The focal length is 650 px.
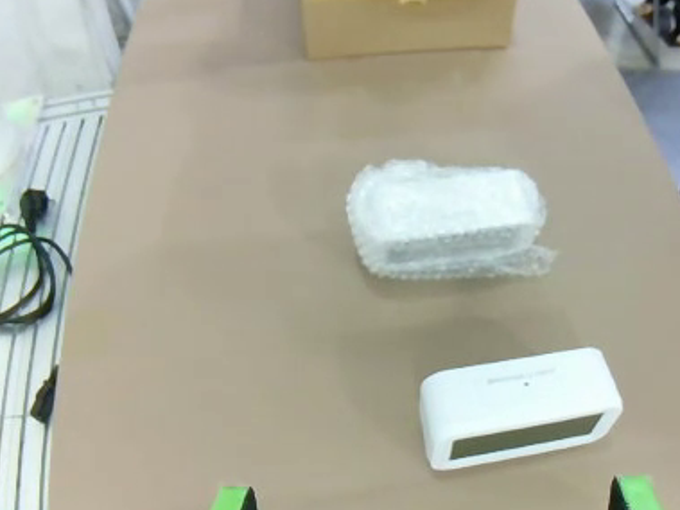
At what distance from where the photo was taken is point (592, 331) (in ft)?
1.689

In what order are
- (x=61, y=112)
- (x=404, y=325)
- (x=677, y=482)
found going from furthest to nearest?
1. (x=61, y=112)
2. (x=404, y=325)
3. (x=677, y=482)

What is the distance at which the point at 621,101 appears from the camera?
0.685 metres

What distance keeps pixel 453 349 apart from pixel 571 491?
147mm

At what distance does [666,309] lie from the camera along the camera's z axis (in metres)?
0.522

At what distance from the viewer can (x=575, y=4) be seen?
2.653ft

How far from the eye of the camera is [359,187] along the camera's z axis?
0.513 m

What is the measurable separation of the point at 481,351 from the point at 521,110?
11.76 inches

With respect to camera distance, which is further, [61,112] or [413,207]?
[61,112]

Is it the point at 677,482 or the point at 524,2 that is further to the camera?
the point at 524,2

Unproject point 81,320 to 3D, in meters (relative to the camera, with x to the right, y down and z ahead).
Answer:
(-0.232, 0.054, 0.553)

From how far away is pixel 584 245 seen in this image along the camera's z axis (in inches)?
22.37

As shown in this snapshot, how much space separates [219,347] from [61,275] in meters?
0.327

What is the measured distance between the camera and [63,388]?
0.514 metres

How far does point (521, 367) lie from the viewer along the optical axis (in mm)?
423

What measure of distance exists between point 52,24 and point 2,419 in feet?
5.033

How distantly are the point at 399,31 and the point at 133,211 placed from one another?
1.154ft

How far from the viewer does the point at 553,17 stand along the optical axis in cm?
78.9

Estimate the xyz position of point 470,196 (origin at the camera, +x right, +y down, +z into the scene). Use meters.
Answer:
(0.101, -0.046, 0.503)

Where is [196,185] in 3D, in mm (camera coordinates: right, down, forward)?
(-143, -69, 637)

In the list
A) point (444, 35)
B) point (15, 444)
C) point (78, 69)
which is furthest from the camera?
point (78, 69)

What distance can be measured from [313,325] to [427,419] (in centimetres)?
14.9

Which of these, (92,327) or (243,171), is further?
(243,171)
